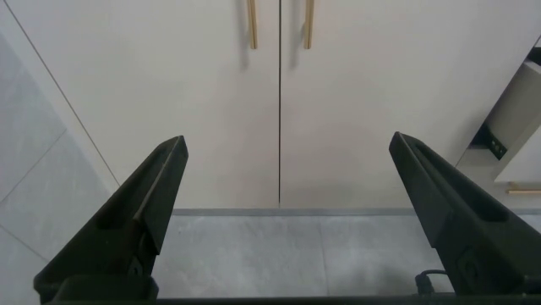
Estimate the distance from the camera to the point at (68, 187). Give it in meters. Looking through the camera, the point at (68, 187) is about 0.532 m away.
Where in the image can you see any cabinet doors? (278, 102)
